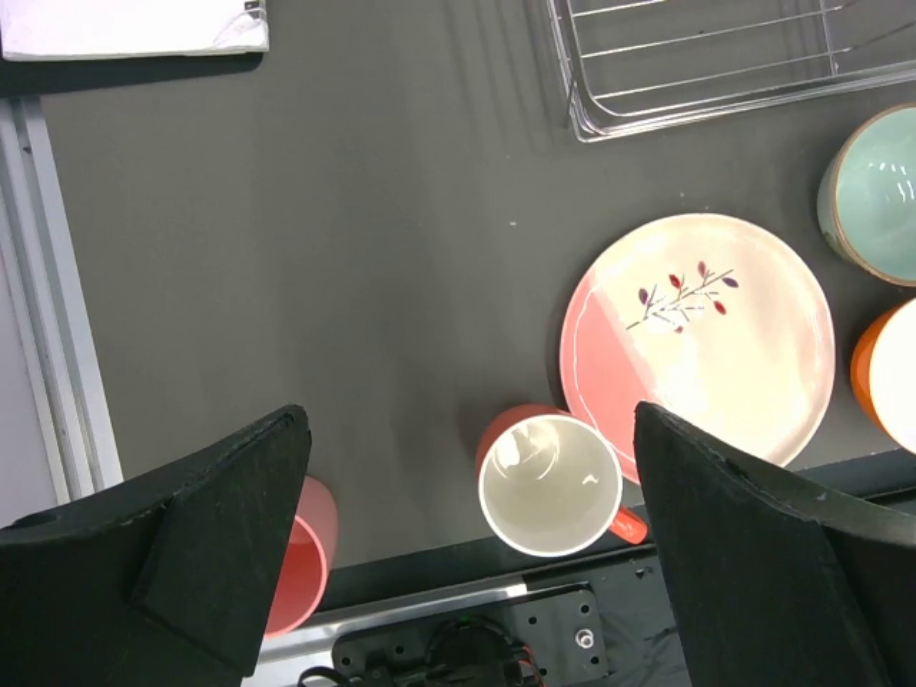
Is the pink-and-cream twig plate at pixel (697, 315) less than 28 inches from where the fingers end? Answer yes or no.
yes
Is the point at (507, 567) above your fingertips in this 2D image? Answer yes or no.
no
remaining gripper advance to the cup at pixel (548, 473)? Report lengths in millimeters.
108 millimeters
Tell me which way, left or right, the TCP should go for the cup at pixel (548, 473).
right
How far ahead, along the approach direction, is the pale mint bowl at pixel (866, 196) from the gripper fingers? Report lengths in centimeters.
26.1 centimeters
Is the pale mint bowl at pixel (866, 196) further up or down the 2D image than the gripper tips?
up
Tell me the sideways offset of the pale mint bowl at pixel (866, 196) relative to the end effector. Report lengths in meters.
0.287 meters to the right
